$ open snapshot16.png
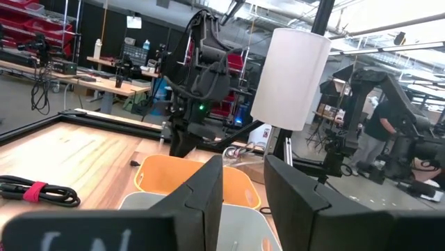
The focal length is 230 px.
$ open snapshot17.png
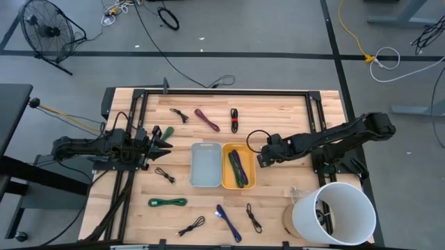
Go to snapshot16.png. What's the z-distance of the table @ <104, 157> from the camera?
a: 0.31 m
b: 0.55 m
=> b
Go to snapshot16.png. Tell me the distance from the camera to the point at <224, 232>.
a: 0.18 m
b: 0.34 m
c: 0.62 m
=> b
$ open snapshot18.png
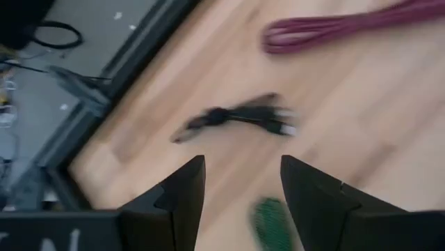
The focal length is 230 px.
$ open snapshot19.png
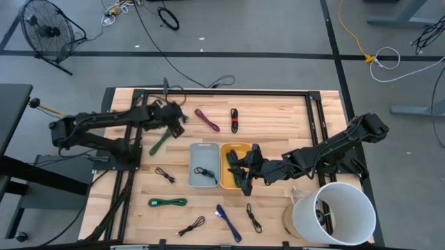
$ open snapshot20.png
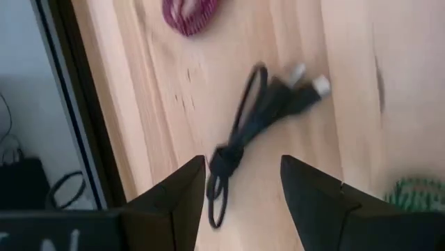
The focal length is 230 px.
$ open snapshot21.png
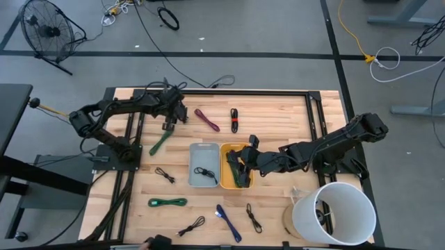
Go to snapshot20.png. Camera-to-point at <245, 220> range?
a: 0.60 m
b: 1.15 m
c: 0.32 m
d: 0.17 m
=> d
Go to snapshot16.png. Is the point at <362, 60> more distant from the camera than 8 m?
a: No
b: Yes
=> a
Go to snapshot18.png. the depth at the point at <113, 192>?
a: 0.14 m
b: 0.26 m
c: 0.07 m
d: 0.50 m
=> b
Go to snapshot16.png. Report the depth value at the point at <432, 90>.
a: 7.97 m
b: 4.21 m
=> b
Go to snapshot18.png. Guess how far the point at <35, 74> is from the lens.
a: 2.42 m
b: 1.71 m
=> b
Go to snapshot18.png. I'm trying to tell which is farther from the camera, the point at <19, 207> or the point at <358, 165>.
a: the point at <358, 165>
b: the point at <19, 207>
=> b
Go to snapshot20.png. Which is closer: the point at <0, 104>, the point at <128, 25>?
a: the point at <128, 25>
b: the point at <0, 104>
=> a
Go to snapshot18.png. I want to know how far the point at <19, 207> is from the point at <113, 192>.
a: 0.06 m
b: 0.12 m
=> b
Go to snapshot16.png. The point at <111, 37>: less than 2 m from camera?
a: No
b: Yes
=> a
